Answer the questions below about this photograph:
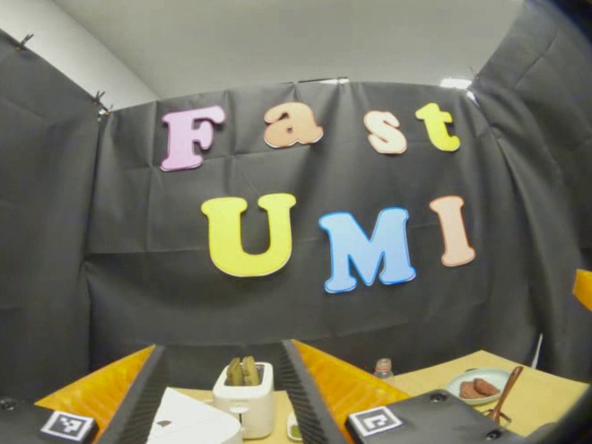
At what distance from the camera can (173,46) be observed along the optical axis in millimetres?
2292

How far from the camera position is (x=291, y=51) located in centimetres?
249.8

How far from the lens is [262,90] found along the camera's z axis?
1274 millimetres

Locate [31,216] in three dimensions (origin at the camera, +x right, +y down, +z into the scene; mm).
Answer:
(-910, -20, 685)

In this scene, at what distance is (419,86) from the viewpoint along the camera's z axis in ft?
4.333

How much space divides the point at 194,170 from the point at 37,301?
33.76 inches

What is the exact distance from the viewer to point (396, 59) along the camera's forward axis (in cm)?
247.9

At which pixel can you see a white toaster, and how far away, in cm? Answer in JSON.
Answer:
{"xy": [244, 403], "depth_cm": 50.7}

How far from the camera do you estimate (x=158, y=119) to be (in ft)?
3.960

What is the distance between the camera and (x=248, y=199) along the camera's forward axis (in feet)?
3.471

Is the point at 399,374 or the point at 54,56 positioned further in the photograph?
the point at 54,56

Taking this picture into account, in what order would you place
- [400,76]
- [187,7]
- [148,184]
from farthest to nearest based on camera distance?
[400,76]
[187,7]
[148,184]

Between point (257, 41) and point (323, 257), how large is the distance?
2.618m

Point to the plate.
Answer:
(477, 387)

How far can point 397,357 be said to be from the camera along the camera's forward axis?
0.871 meters

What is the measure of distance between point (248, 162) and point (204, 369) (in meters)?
0.911

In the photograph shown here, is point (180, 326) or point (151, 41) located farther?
point (151, 41)

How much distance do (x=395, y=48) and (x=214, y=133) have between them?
242.5cm

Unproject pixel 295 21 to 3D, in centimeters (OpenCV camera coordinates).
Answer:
(15.7, -212.6, 210.3)
